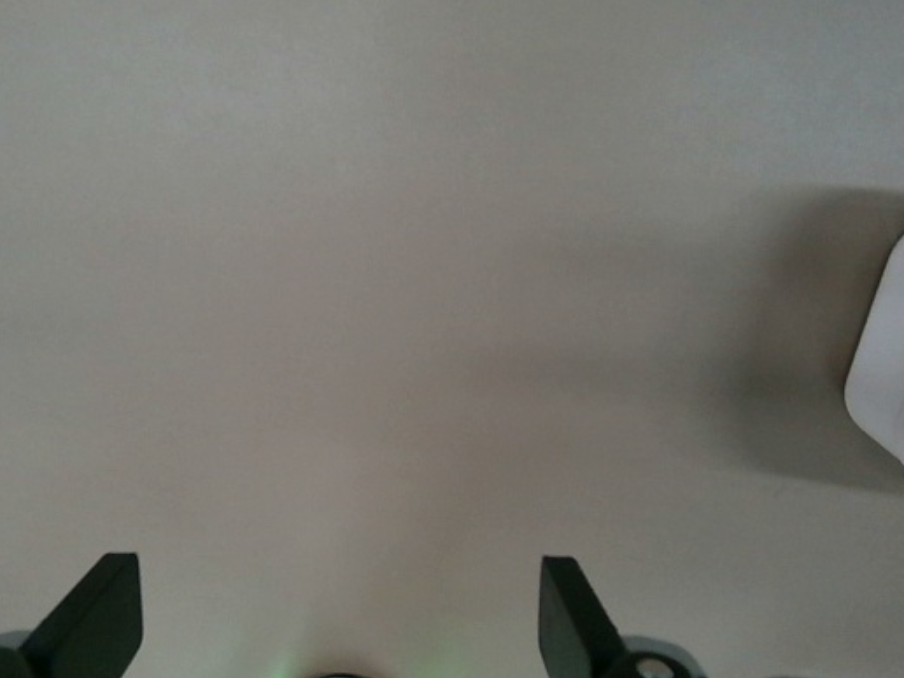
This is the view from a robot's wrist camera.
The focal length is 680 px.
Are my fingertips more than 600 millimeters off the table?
no
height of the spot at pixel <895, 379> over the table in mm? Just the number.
76
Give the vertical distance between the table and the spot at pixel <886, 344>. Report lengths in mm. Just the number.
51
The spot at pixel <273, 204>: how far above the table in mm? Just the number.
0
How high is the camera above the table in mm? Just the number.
593
